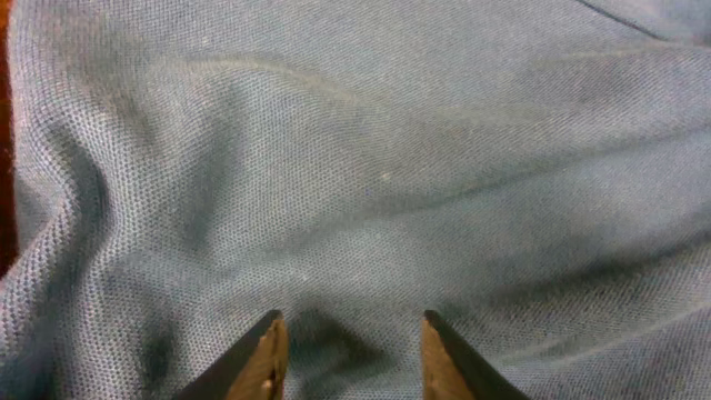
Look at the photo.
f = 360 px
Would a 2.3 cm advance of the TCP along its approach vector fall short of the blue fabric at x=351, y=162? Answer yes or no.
yes
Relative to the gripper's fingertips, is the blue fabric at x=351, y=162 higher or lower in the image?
higher
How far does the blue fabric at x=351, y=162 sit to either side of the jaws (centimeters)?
left: 0.1 cm
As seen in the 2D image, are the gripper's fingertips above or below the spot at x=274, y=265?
below
